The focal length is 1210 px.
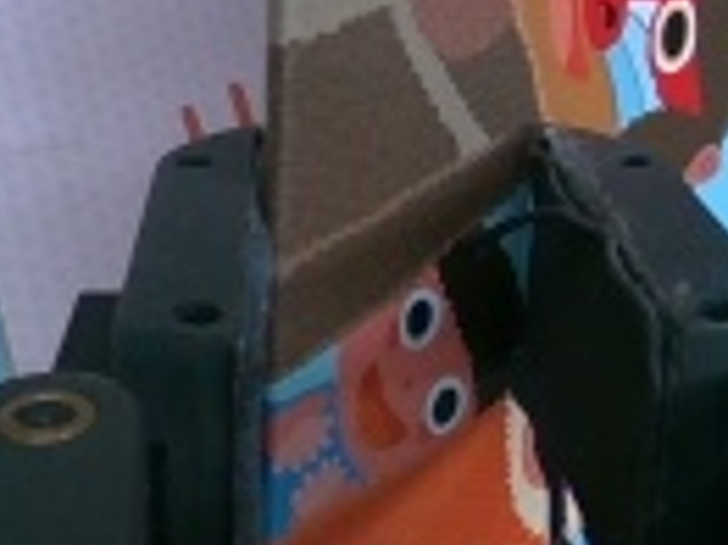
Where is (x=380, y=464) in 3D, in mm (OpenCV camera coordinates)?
(1, 15, 97)

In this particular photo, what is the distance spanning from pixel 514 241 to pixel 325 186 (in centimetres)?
2.4

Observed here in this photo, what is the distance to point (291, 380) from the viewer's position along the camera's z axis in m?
0.09

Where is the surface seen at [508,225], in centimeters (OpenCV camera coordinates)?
(1.2, -0.4, 10.3)

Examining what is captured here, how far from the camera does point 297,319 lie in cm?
8.7

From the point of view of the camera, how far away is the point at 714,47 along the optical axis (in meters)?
0.13

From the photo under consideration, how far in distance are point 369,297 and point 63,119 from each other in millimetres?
129

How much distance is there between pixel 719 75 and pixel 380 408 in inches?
2.43

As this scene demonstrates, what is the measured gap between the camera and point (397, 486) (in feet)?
0.33

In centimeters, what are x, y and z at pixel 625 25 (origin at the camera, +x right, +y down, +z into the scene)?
(2.4, -2.3, 11.4)

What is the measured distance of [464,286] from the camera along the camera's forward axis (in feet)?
0.33

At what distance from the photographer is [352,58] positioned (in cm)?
8.7

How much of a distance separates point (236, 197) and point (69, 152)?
0.388 ft

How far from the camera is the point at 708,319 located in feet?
0.26

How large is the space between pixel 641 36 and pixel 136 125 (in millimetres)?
118

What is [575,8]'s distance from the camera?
0.10m

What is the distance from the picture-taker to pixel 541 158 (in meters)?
0.10
